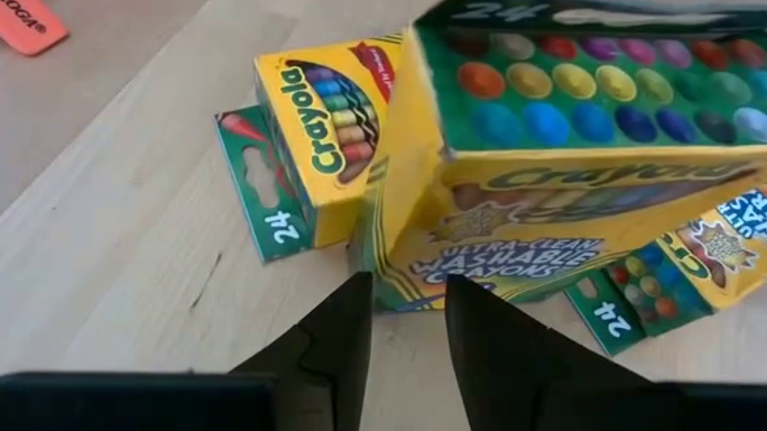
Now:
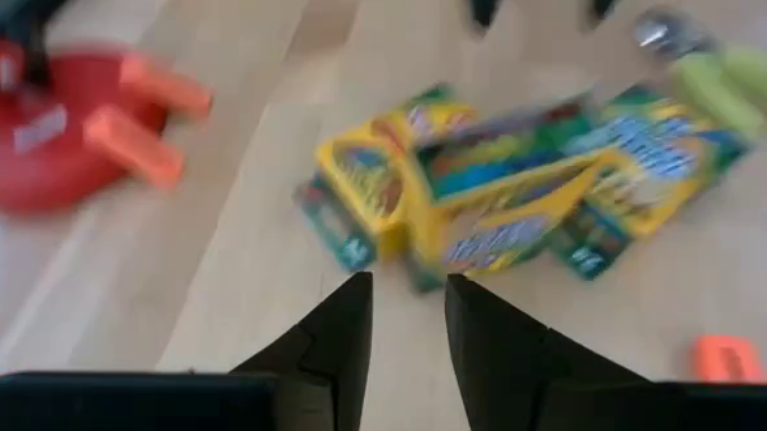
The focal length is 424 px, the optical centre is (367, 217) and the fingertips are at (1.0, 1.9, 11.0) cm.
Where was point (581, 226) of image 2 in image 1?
[628, 270]
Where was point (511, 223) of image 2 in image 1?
[544, 243]
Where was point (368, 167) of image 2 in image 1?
[331, 107]
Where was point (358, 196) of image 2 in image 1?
[304, 145]
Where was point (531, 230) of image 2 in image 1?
[567, 260]
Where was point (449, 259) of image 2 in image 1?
[422, 277]
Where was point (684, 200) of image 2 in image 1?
out of view
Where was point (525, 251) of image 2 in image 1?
[537, 289]
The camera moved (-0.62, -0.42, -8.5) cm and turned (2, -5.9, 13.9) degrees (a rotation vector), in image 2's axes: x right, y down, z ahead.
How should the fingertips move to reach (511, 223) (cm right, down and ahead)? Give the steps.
In image 1: (544, 243)
Lens distortion: small
Corrected for the turn = (544, 243) rotated by (-2, 5.9, -13.9) degrees = (601, 208)
Parallax in x = 601 - 511 = 90 px
Pixels from centre = 601 - 367 = 234 px
Depth = (focal length × move right - pixels from centre × move ahead) / parallax = (424 × (-0.62) - 234 × (-8.5)) / 90 = (-262.88 - (-1989)) / 90 = 1726.12 / 90 = 19.2 cm
Right of the camera = (x - centre x) × depth / focal length = (511 - 367) × 19.2 / 424 = 6.5 cm
Down from the camera = (y - centre y) × depth / focal length = (223 - 217) × 19.2 / 424 = 0.3 cm
From the fingertips = (right, down, depth) - fingertips = (6.5, 0.3, 19.2) - (1.0, 1.9, 11.0) = (5.5, -1.6, 8.2) cm
Would the fingertips close on that exact spot? no
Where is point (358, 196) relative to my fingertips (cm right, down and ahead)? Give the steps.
In image 1: (304, 145)
Lens distortion: small
Corrected for the turn = (304, 145) rotated by (-2, 5.9, -13.9) degrees = (335, 172)
Parallax in y = 172 - 196 = -24 px
Pixels from centre = 172 - 217 = -45 px
Depth = (focal length × move down - pixels from centre × move ahead) / parallax = (424 × (-0.42) - (-45) × (-8.5)) / (-24) = (-178.08 - 382.5) / (-24) = -560.58 / (-24) = 23.4 cm
Right of the camera = (x - centre x) × depth / focal length = (358 - 367) × 23.4 / 424 = -0.5 cm
Down from the camera = (y - centre y) × depth / focal length = (196 - 217) × 23.4 / 424 = -1.2 cm
From the fingertips = (right, down, depth) - fingertips = (-0.5, -1.2, 23.4) - (1.0, 1.9, 11.0) = (-1.5, -3.1, 12.4) cm
Would the fingertips close on that exact spot? no
